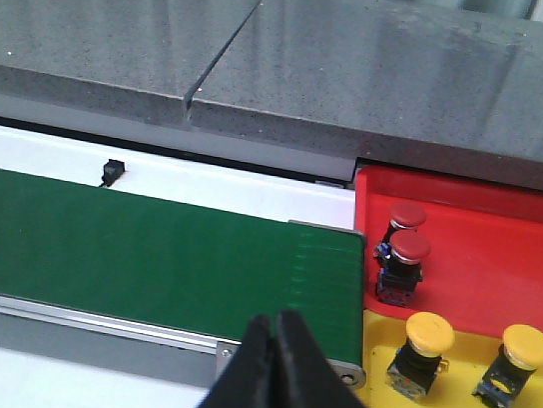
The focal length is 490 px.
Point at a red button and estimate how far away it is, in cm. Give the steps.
Location: (408, 244)
Edge pixels: (392, 236), (428, 254)
Size in pixels = sqrt((428 - 392)**2 + (254 - 236)**2) = 40 px
Actual size ~ 3.6 cm
Depth = focal length * actual size / size in pixels = 490 * 3.6 / 40 = 44.1 cm
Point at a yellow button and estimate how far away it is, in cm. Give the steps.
Location: (430, 333)
Edge pixels: (419, 312), (440, 353)
Size in pixels = sqrt((440 - 419)**2 + (353 - 312)**2) = 46 px
Actual size ~ 3.5 cm
Depth = focal length * actual size / size in pixels = 490 * 3.5 / 46 = 37.3 cm
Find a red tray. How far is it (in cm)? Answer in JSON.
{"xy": [510, 259], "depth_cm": 57.5}
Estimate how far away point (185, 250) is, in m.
0.439
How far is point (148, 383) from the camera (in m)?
0.412
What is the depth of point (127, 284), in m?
0.401
